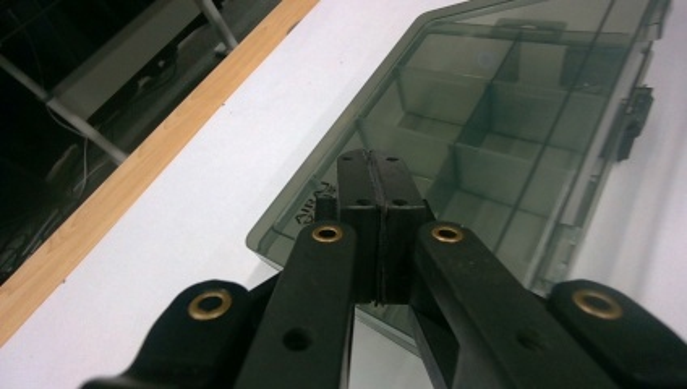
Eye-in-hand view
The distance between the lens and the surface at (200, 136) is 32.8 centimetres.
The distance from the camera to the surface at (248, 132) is 31.0 centimetres.
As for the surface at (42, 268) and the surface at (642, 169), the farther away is the surface at (42, 268).
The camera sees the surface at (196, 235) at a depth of 26.0 centimetres.
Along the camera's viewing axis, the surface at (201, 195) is 28.4 centimetres out.
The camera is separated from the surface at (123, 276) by 26.0 centimetres.
